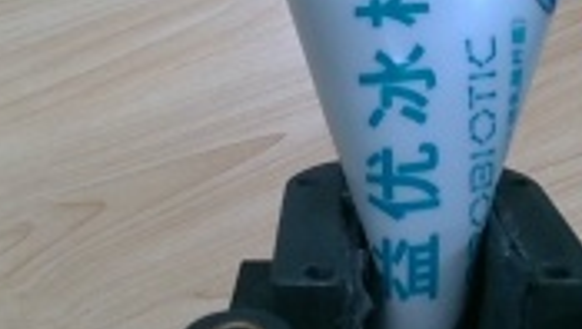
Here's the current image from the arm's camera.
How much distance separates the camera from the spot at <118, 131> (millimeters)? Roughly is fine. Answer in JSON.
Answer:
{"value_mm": 287}
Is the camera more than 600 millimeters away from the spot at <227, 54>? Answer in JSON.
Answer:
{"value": false}
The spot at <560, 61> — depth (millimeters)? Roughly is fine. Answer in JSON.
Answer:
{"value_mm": 310}
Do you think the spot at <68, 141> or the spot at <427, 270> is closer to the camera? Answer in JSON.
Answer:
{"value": "spot at <427, 270>"}
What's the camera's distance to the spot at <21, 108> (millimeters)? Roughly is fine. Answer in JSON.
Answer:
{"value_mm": 296}
